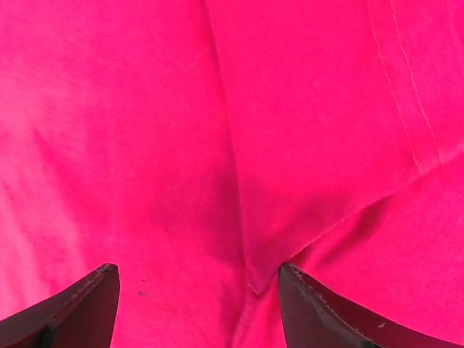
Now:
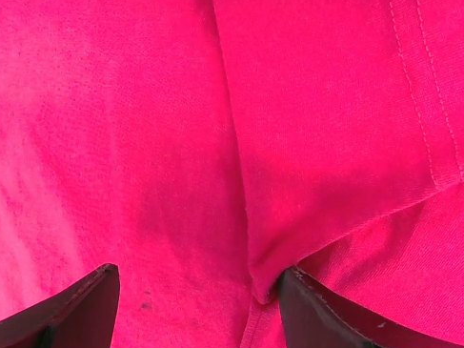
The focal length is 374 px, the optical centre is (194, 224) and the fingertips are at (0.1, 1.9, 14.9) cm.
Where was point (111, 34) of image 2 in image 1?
[109, 42]
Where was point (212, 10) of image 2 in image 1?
[206, 15]
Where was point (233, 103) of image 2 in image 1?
[229, 102]
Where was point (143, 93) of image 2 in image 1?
[140, 95]
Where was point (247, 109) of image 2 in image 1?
[241, 106]
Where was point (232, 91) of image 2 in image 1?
[226, 90]
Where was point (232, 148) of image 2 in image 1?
[223, 142]
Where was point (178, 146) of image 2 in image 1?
[172, 142]
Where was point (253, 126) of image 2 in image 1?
[247, 122]
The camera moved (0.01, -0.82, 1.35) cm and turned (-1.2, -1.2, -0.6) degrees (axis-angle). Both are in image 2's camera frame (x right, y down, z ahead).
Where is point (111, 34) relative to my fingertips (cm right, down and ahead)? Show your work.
Match in image 1: (109, 42)
Lens distortion: small
Without the rotation = (109, 42) rotated by (1.2, 1.2, 0.6) degrees = (118, 32)
Parallax in x = 118 − 111 = 7 px, too small to triangulate
Depth by eye ≈ 14.9 cm
Right of the camera = (x − centre x) × depth ÷ focal length = (111 − 194) × 14.9 ÷ 374 = -3.3 cm
Down from the camera = (y − centre y) × depth ÷ focal length = (34 − 224) × 14.9 ÷ 374 = -7.6 cm
From the fingertips = (right, down, depth) − fingertips = (-3.3, -7.6, 14.9) − (0.1, 1.9, 14.9) = (-3.4, -9.5, 0.0) cm
Between the fingers? no
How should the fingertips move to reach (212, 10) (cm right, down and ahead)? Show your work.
Match in image 1: (206, 15)
Lens distortion: small
Without the rotation = (206, 15) rotated by (1.2, 1.2, 0.6) degrees = (216, 5)
Parallax in y = 5 − 10 = -5 px, too small to triangulate
Depth by eye ≈ 13.2 cm
Right of the camera ≈ 0.7 cm
Down from the camera ≈ -7.7 cm
From the fingertips = (right, down, depth) − fingertips = (0.7, -7.7, 13.2) − (0.1, 1.9, 14.9) = (0.6, -9.6, -1.7) cm
Between the fingers? no
